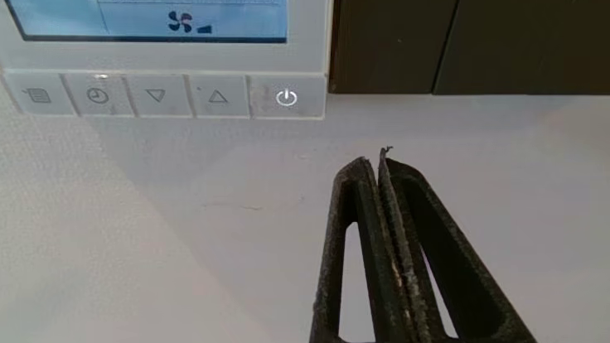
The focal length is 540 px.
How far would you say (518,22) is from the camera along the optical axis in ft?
0.441

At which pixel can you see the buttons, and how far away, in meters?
(158, 96), 0.141 meters

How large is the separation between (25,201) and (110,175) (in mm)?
38

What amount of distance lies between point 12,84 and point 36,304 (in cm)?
14.6

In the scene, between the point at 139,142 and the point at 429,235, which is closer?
the point at 429,235

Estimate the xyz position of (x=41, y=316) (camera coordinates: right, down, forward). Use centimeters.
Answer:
(-12.8, 7.0, 25.2)

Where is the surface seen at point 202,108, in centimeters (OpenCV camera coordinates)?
(-2.8, -1.7, 14.5)

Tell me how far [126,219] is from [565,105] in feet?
0.533

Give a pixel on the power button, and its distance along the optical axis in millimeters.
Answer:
[288, 98], 143 millimeters

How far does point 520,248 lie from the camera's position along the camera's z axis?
23.0 cm

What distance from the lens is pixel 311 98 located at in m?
0.143

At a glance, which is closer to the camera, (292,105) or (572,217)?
(292,105)

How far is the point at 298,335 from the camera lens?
0.274m

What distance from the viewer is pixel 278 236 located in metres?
0.216

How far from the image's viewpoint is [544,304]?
0.868 feet

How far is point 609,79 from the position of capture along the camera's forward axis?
0.150 meters

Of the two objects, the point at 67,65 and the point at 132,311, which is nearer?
the point at 67,65

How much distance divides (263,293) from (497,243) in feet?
0.350

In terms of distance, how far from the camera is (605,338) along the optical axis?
295mm
